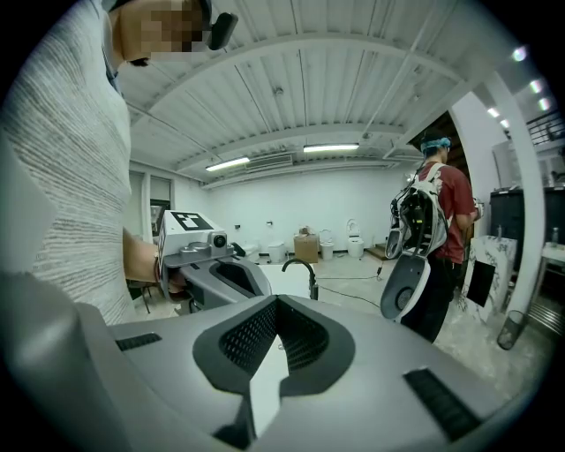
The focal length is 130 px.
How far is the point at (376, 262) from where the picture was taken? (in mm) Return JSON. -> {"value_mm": 2603}
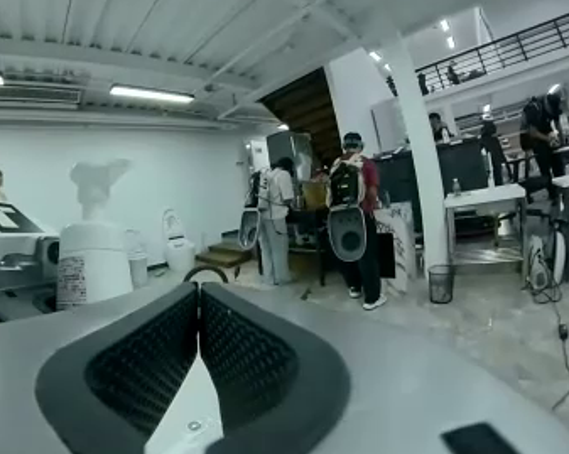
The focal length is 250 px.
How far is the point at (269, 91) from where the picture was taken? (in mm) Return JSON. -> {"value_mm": 3543}
